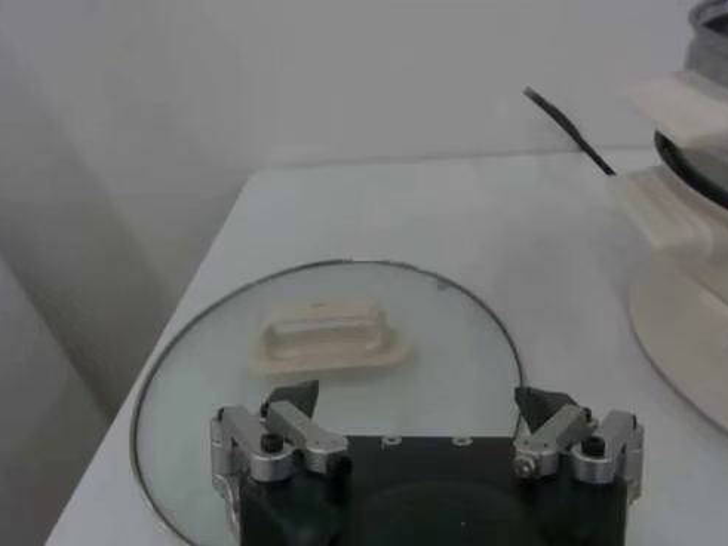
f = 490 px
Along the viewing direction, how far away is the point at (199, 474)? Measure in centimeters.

31.0 cm

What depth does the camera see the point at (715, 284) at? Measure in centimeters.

27.2 cm

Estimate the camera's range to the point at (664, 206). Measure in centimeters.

27.8 cm

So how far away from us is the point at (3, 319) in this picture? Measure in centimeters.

59.7 cm

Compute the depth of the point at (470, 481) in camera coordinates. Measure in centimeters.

13.9 cm

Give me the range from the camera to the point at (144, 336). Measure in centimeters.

84.9 cm

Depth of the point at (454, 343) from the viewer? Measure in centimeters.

37.9 cm

